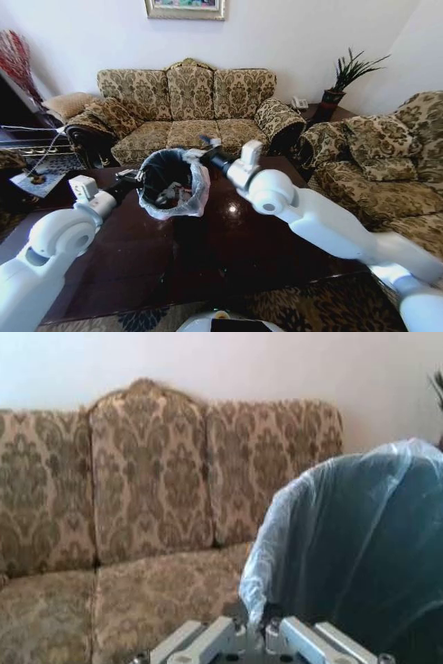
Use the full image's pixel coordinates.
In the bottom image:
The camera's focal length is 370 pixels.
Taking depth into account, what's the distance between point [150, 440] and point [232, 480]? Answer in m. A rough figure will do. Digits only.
0.4
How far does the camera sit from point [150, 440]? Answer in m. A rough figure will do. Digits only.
1.7
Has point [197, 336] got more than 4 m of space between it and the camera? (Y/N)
N
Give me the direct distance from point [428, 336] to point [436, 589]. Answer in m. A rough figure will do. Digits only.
2.6
